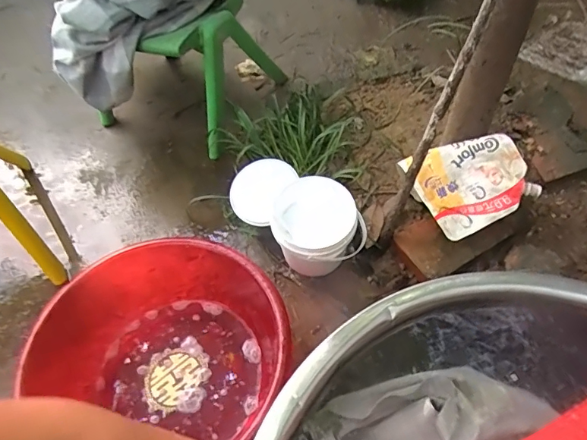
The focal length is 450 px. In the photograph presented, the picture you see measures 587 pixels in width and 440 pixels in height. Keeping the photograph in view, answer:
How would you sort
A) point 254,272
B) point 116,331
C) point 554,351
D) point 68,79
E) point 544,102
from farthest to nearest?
point 544,102, point 68,79, point 116,331, point 254,272, point 554,351

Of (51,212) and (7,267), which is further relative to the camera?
(51,212)

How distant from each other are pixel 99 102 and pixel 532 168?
82.4 centimetres

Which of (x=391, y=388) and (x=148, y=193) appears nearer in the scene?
(x=391, y=388)

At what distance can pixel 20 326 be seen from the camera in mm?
735

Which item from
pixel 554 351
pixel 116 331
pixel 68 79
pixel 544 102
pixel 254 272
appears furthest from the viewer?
pixel 544 102

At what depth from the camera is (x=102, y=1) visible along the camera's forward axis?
72.9cm

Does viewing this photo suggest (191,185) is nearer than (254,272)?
No

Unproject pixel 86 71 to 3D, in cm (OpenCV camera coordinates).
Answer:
(-37.3, -26.8, 80.6)

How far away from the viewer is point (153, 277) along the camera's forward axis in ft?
2.60

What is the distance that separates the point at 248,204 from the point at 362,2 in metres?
0.88

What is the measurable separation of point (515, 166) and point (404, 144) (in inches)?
9.27

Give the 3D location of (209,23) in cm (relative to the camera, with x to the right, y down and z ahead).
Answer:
(-15.3, -36.1, 82.0)

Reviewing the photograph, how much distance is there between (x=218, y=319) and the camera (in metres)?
0.74

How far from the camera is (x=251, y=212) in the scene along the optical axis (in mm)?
758

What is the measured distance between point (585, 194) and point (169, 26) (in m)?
0.82

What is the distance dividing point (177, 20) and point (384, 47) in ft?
1.91

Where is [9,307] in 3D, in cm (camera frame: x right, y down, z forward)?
(-47.9, 14.8, 75.4)

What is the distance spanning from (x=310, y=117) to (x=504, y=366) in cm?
53.7

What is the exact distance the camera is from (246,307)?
28.67 inches

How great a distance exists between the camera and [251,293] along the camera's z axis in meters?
0.73

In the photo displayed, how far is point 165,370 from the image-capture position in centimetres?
69.0

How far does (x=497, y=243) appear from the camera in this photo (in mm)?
727
